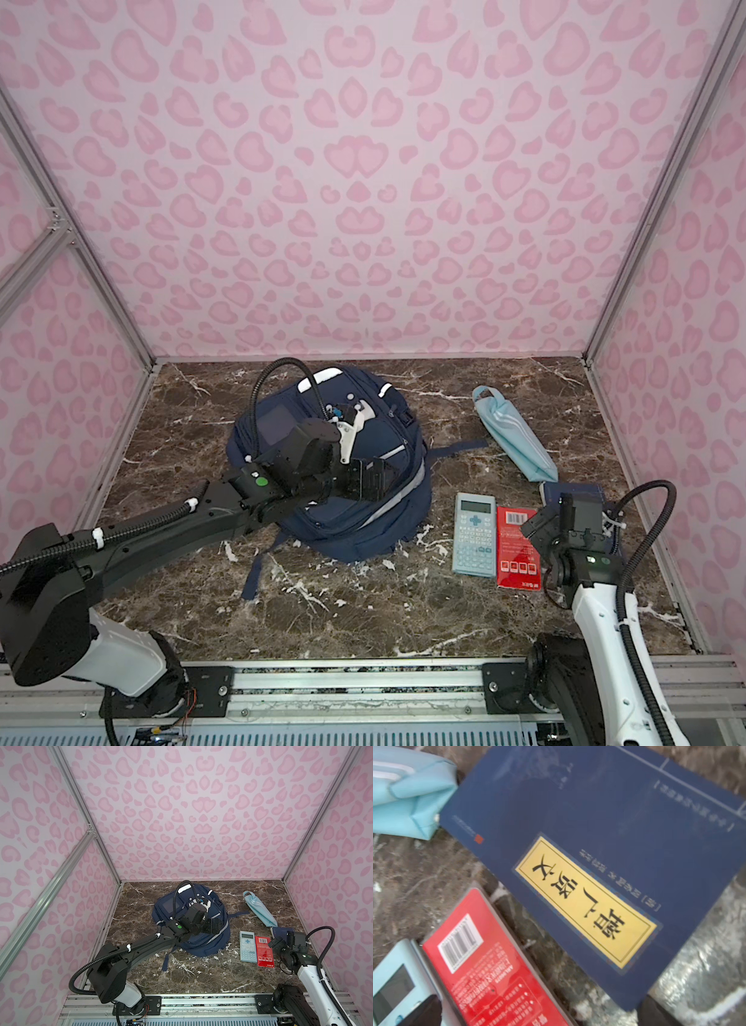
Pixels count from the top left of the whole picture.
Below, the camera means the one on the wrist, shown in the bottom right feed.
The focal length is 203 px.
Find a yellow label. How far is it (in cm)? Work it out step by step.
Pixel: (585, 903)
Opposite edges: (523, 857), (639, 948)
Apparent size = sqrt((639 - 523)^2 + (948 - 857)^2) = 147 px
True size: about 9.2 cm
Distance = focal length * true size / apparent size = 203 * 9.2 / 147 = 12.7 cm
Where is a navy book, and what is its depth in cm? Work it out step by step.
Pixel: (593, 820)
Opposite edges: (487, 751), (703, 917)
Apparent size = sqrt((703 - 487)^2 + (917 - 751)^2) = 272 px
True size: about 18.7 cm
Distance = focal length * true size / apparent size = 203 * 18.7 / 272 = 14.0 cm
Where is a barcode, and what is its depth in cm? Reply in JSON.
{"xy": [460, 943], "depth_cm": 16.9}
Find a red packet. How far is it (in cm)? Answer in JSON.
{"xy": [500, 976], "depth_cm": 15.2}
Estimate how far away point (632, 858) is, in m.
0.129
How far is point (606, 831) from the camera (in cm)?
13.5
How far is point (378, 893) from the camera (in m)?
0.217
